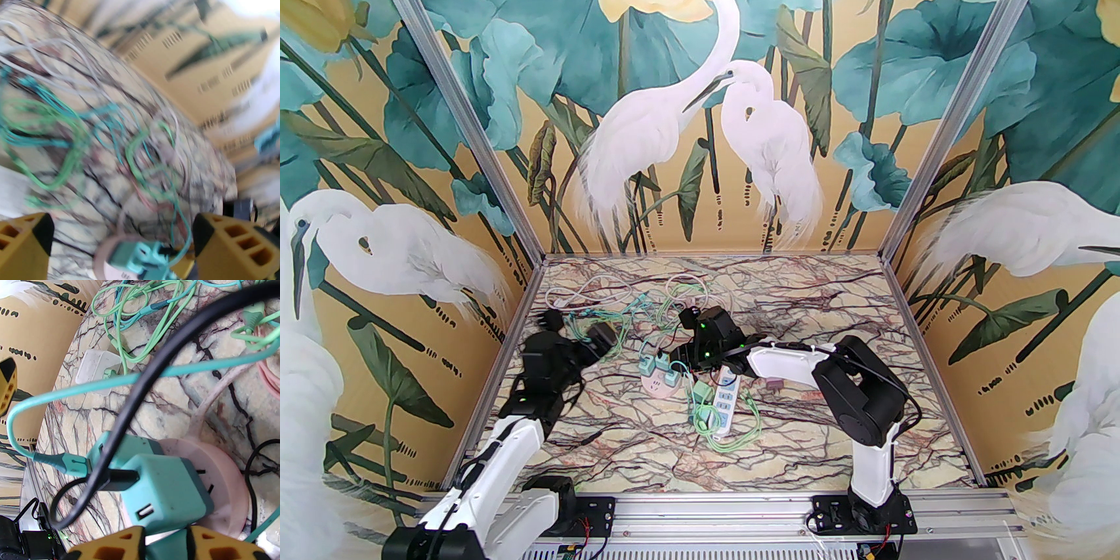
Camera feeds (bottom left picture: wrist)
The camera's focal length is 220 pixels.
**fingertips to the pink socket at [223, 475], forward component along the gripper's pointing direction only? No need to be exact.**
3cm

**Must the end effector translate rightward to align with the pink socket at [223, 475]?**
Yes

